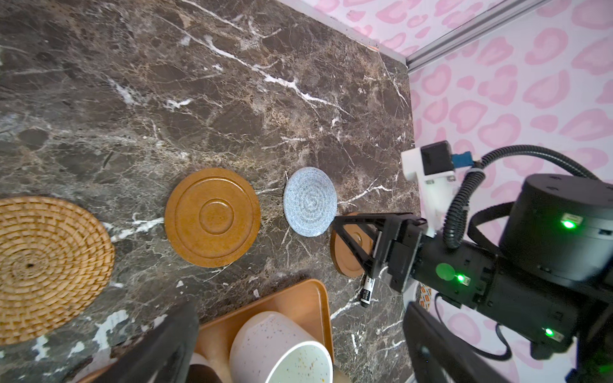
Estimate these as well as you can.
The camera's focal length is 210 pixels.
Operator: To look directly at the tan rattan coaster @ (x=56, y=248), should a person sharing the camera's viewpoint turn right or left?
Robot: Left.
Operator: Of right or left, which half of the picture lacks the tan rattan coaster @ (x=56, y=248)?
Robot: Right.
